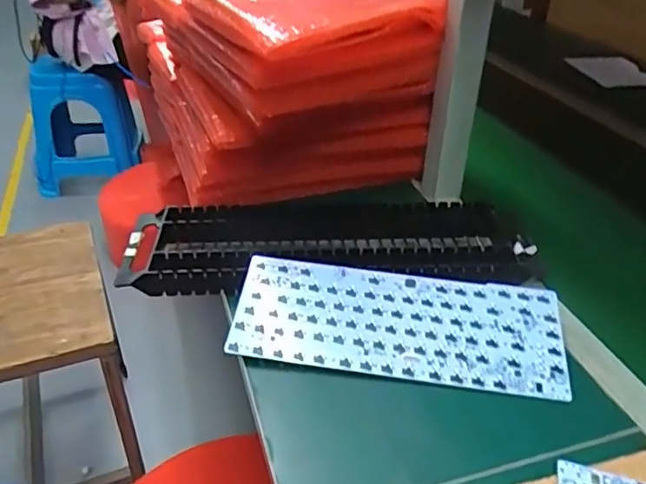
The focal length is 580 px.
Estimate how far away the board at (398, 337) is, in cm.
56.5
